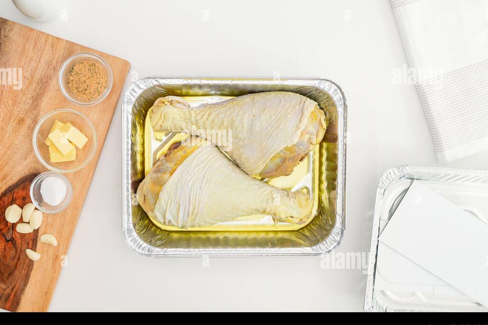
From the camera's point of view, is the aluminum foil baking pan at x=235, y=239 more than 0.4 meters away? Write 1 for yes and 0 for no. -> 1
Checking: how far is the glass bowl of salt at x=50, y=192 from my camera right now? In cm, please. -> Approximately 61.3 centimeters.
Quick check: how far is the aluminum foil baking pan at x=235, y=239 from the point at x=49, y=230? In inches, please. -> 10.9 inches or so.
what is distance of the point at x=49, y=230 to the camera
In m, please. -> Roughly 0.622 meters.
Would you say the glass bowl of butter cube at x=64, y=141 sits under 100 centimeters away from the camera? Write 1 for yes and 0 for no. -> 1
